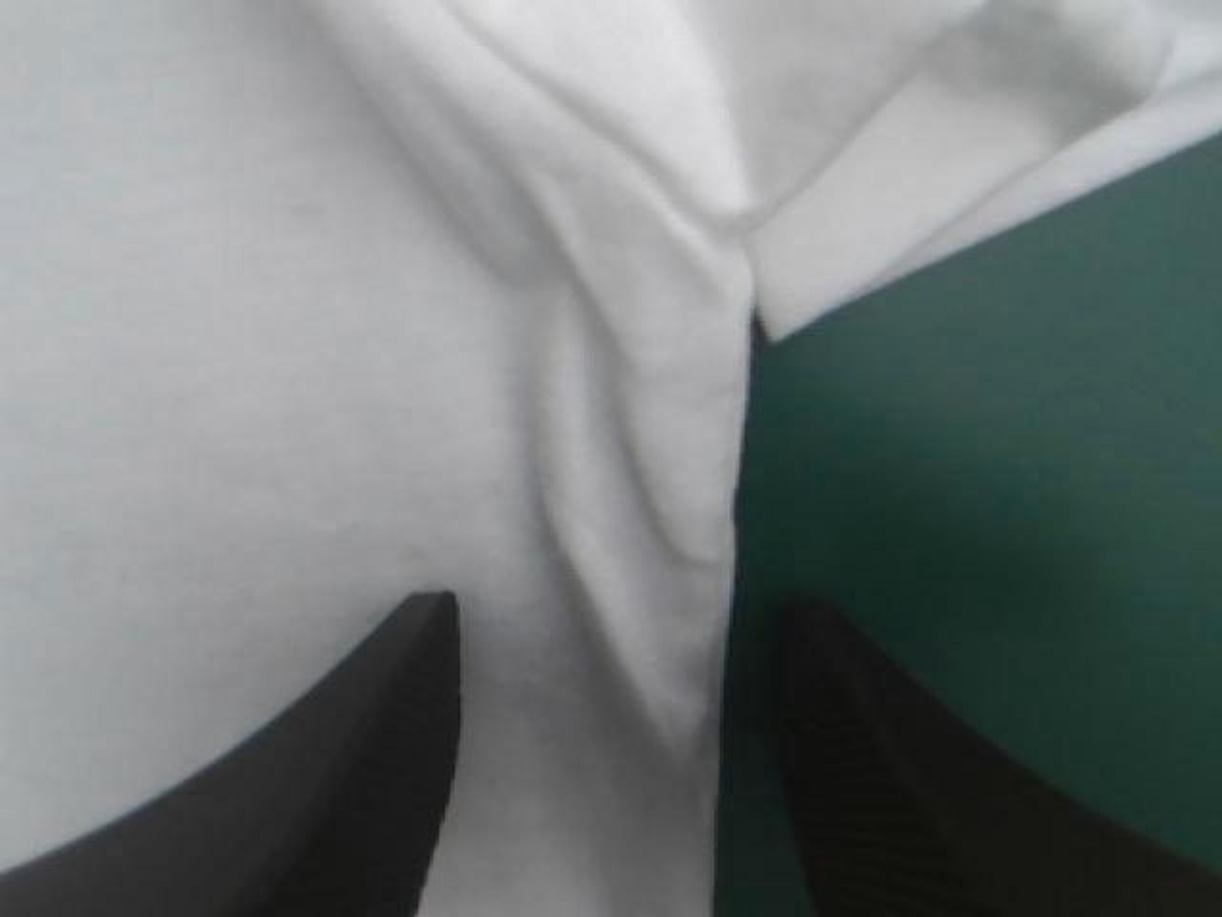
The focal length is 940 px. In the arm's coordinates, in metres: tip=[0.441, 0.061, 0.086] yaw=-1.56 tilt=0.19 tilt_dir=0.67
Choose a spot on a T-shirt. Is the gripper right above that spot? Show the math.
T-shirt: pixel (249, 323)
Spot straight below the gripper: (620, 657)
Gap right in the image ≈ -0.048 m
Gap up in the image ≈ 0.043 m
Image right, in the arm's axes = (cos(yaw), sin(yaw)) = (cos(-1.56), sin(-1.56)) = (0.011, -1.000)
Image up, in the arm's axes = (-sin(yaw), cos(yaw)) = (1.000, 0.011)
Move = gap right · image right + gap up · image up = -0.048 · (0.011, -1.000) + 0.043 · (1.000, 0.011) = (0.042, 0.048) m
New position = tip + move = (0.441, 0.061) + (0.042, 0.048) = (0.483, 0.109) m
Distance to move = √(0.042² + 0.048²) = 0.064 m
Lined up (within 0.02 m)? 0.064 ≥ 0.02, so no
